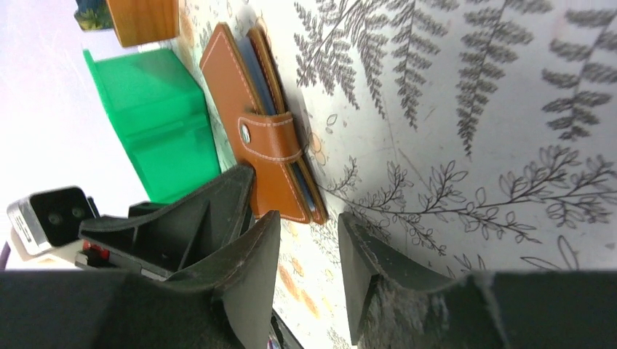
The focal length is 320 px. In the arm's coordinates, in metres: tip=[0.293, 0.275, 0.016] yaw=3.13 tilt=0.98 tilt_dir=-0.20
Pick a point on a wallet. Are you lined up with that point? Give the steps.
Wallet: pixel (236, 65)
Going straight down, the gripper lands at: (334, 204)
Gap right in the picture ≈ -0.056 m
Gap up in the picture ≈ 0.056 m
Picture right, in the arm's axes = (cos(yaw), sin(yaw)) = (cos(3.13), sin(3.13)) = (-1.000, 0.012)
Picture up, in the arm's axes = (-sin(yaw), cos(yaw)) = (-0.012, -1.000)
Move = gap right × picture right + gap up × picture up = -0.056 × (-1.000, 0.012) + 0.056 × (-0.012, -1.000) = (0.055, -0.057) m
Target = tip + move = (0.293, 0.275) + (0.055, -0.057) = (0.348, 0.218) m
Distance to move = √(0.055² + (-0.057)²) = 0.079 m
Lined up (within 0.02 m)? 0.079 ≥ 0.02, so no
